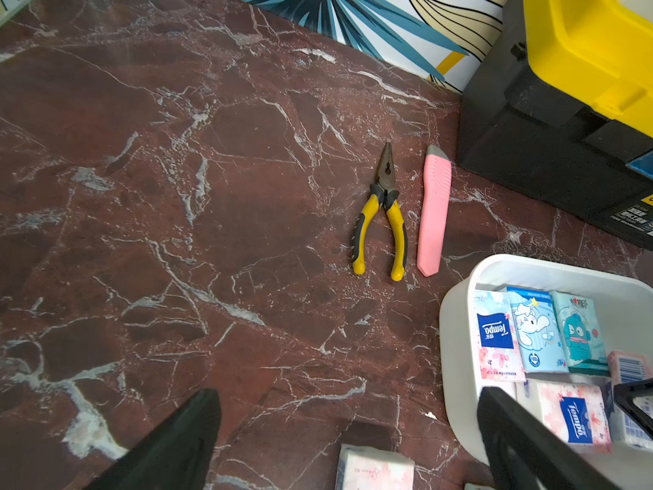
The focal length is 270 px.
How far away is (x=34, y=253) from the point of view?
224mm

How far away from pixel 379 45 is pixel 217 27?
0.22m

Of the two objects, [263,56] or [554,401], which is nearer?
[554,401]

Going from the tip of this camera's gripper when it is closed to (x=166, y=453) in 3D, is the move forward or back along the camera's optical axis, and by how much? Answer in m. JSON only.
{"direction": "back", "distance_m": 0.023}

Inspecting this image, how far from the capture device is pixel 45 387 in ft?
0.65

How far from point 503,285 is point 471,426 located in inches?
5.35

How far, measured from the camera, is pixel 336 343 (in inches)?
9.46

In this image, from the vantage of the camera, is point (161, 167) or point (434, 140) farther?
point (434, 140)

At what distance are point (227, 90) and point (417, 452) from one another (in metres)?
0.38

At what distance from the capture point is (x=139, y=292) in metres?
0.23

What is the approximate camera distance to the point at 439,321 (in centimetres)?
26.6

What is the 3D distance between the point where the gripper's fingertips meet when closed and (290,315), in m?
0.15

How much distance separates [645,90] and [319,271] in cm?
30.7

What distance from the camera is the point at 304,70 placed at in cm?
35.0

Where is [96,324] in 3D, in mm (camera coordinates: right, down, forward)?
(-166, 54, 215)

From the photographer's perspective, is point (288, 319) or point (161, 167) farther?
point (161, 167)

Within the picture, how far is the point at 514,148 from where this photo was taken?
289 mm

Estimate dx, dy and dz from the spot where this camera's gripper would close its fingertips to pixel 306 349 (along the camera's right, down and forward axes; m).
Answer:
(-0.024, 0.033, 0.139)

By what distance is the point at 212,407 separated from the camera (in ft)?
0.31

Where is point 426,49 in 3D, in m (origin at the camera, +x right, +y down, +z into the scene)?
(0.149, -0.270, 0.392)

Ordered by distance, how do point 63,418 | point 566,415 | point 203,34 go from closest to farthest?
point 63,418 < point 566,415 < point 203,34

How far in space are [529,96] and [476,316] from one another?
7.52 inches

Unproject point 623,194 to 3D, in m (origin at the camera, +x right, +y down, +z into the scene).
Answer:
(0.353, -0.056, 0.297)

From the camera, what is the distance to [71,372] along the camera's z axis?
20.2 cm

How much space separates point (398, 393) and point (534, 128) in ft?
0.91

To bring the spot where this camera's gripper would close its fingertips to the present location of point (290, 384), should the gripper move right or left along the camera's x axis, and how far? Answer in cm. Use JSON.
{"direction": "left", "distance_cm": 3.6}

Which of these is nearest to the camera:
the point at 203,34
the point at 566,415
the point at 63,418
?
the point at 63,418
